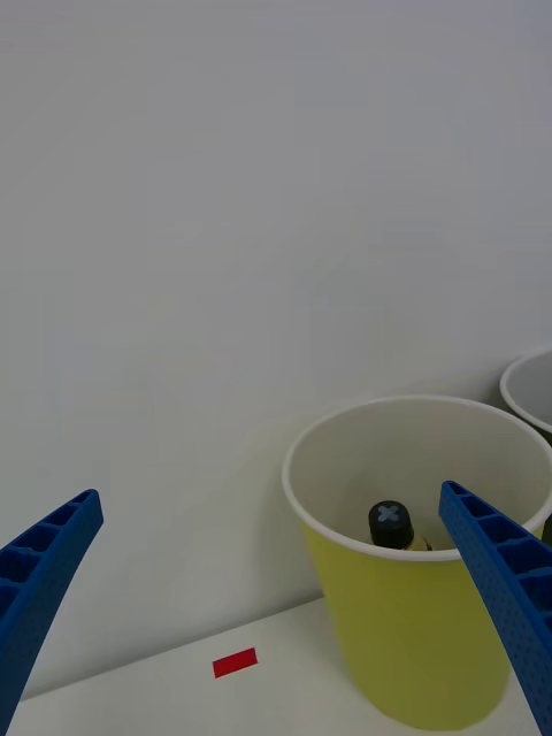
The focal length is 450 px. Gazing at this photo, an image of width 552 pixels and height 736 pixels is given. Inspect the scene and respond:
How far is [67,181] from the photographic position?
1.069 feet

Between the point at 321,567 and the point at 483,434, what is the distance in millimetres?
189

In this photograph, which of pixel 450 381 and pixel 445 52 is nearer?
pixel 445 52

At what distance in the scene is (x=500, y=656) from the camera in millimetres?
351

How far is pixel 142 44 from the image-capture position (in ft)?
1.029

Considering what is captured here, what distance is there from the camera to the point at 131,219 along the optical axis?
13.53 inches

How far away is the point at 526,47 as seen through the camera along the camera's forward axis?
0.387 meters

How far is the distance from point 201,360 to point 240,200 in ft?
0.448

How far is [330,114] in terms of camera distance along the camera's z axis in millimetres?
362

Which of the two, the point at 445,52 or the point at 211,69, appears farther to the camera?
the point at 445,52

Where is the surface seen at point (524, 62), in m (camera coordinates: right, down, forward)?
(0.218, -0.268, 0.390)

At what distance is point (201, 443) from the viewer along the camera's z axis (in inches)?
16.65

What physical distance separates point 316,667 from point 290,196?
1.464 feet

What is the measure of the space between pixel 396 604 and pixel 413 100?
15.40 inches

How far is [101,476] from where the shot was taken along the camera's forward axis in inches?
16.17

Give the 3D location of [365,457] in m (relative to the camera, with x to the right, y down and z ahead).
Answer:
(0.091, 0.087, 0.453)

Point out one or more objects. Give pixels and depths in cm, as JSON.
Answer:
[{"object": "light green bin", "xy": [415, 621], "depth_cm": 30.6}]

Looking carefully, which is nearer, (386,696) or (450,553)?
(450,553)
